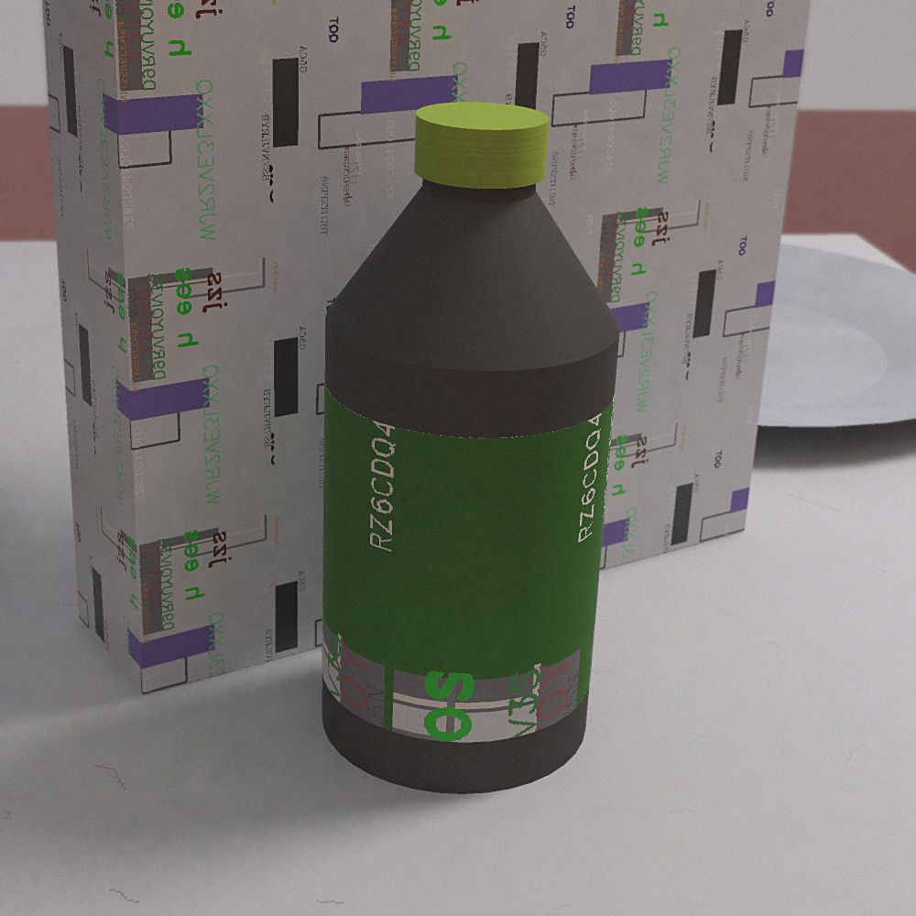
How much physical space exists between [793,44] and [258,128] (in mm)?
173

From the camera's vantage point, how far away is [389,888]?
36.0 cm

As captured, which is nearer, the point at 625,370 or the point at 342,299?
the point at 342,299

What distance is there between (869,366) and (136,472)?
0.377 m

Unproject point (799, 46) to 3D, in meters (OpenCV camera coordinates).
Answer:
(0.100, -0.120, 0.470)

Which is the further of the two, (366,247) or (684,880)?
(366,247)

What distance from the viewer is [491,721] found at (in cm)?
38.6

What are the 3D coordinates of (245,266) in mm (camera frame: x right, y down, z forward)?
(-53, -47, 397)

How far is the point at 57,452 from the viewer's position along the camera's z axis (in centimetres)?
57.2

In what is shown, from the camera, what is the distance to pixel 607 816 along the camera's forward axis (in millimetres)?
388

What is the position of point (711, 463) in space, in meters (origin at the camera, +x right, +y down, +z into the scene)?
(0.081, 0.002, 0.514)

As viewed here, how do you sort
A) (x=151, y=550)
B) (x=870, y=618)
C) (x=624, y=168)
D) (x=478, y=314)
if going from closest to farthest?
(x=478, y=314)
(x=151, y=550)
(x=624, y=168)
(x=870, y=618)

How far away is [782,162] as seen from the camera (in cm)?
48.3

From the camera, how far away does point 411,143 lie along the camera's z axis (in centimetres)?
41.0

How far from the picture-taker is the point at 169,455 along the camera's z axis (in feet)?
1.329

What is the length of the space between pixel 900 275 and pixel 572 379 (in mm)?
446

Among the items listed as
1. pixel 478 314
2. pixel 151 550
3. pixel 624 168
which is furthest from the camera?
pixel 624 168

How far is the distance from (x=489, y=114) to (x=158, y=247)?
0.280 ft

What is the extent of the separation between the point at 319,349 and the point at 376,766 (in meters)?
0.107

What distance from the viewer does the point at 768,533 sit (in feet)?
1.755

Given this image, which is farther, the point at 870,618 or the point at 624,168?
the point at 870,618

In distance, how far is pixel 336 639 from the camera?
39.6 cm

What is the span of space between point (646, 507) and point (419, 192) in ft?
0.563
